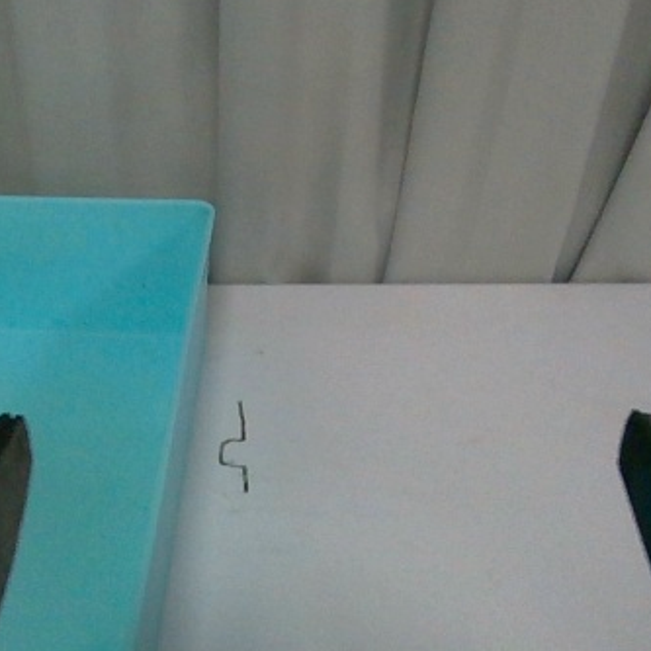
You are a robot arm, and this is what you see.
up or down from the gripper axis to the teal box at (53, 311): Down.
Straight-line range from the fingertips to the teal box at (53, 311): 44.7cm.
